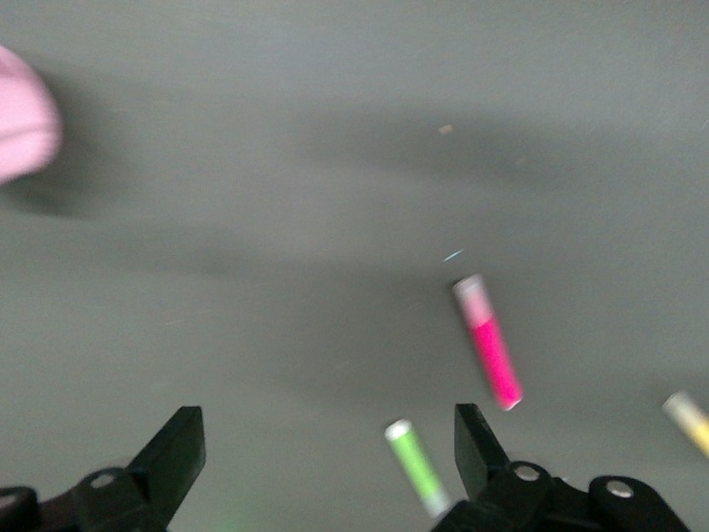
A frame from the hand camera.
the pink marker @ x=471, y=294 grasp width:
23 mm
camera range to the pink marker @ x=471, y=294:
324 mm
